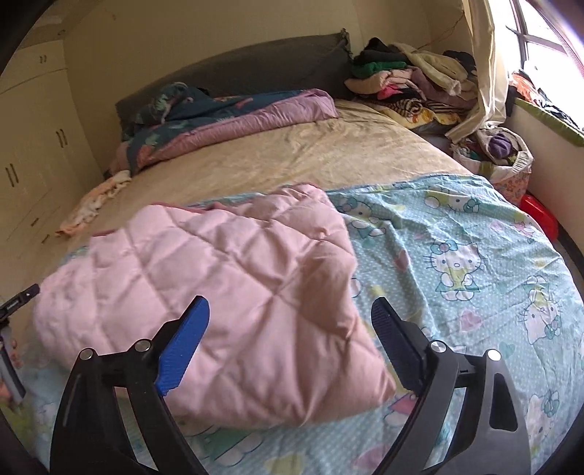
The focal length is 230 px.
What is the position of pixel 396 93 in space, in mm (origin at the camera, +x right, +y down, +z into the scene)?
(646, -896, 1045)

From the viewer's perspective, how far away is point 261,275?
186 mm

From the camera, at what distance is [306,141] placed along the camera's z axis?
2.411ft

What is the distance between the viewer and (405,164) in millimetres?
495

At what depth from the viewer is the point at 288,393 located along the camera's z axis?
0.118 m

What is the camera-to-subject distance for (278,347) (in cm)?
13.8

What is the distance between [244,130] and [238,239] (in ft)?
3.008

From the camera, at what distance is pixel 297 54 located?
1.294 m

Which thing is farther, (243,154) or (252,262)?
(243,154)

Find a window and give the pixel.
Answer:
(540, 33)

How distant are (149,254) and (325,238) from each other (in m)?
0.196

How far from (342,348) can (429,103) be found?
5.129 ft

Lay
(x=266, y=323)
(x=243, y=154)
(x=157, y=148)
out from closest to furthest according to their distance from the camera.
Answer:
1. (x=266, y=323)
2. (x=243, y=154)
3. (x=157, y=148)

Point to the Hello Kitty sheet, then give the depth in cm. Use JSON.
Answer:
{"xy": [474, 255], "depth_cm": 24.9}

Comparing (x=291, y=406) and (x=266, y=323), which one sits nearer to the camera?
(x=291, y=406)

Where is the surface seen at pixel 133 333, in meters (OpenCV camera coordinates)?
(-0.135, 0.080, 0.145)

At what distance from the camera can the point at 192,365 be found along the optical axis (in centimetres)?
13.0

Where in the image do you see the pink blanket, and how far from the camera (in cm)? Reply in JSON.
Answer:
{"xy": [226, 285], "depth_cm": 17.8}

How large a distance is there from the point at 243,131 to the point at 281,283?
38.63 inches

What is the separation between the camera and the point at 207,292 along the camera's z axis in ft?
0.571
